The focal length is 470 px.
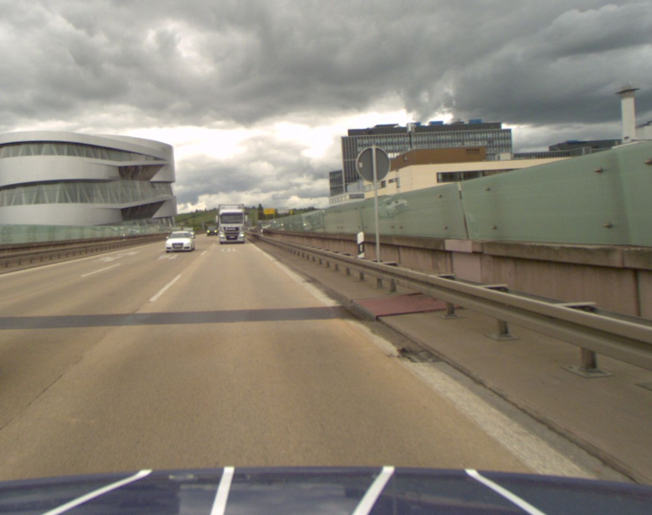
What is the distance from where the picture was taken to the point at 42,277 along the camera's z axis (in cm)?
1586

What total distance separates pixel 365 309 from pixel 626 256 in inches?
160

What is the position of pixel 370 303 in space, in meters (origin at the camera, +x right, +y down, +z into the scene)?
(0.70, 0.85, 9.35)

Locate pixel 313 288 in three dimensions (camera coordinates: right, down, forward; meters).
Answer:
(-0.45, 0.76, 11.97)

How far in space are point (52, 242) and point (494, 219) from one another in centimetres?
2633

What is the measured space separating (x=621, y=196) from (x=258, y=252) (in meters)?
22.2

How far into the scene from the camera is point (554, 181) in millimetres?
6499

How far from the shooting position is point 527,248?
7.21 metres

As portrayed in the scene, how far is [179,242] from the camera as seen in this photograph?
99.9ft

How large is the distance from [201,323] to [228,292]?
2944mm

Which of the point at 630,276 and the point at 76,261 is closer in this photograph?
the point at 630,276

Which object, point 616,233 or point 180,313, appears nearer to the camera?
point 616,233

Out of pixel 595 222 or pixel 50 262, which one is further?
pixel 50 262

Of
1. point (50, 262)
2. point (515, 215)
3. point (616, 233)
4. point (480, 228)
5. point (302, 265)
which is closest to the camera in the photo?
point (616, 233)

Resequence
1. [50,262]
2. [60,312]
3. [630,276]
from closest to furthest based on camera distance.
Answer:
1. [630,276]
2. [60,312]
3. [50,262]

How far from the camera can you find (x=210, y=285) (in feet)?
43.2

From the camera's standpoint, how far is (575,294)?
20.7 ft

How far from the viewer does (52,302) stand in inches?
406

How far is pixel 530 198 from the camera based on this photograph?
7.05 m

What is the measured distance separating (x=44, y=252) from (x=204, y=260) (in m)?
8.44

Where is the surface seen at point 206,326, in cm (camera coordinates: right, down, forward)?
(-212, 117, 788)

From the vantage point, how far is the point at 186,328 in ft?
25.1

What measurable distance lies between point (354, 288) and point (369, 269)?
1625mm
